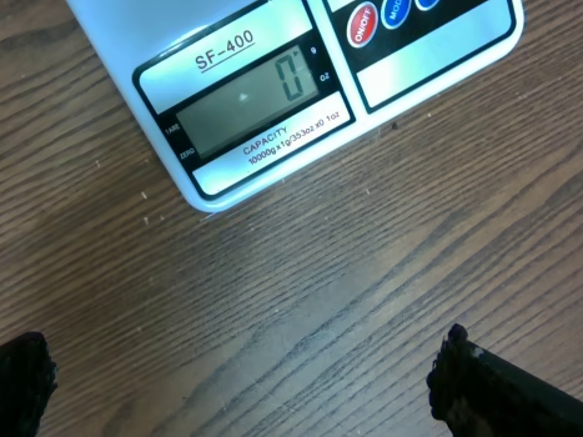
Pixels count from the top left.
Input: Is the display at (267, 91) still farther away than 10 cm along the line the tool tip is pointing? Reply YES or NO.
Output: NO.
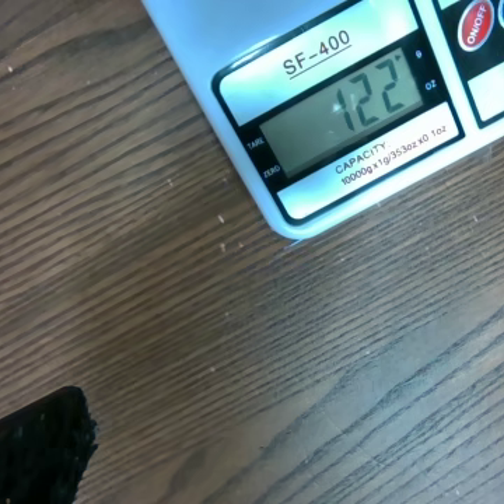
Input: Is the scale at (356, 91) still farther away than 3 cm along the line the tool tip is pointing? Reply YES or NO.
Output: YES.
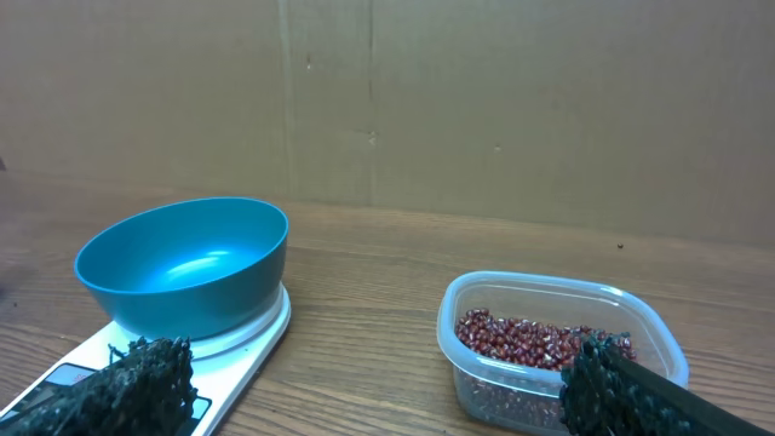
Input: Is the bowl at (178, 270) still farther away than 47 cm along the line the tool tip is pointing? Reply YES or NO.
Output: NO.
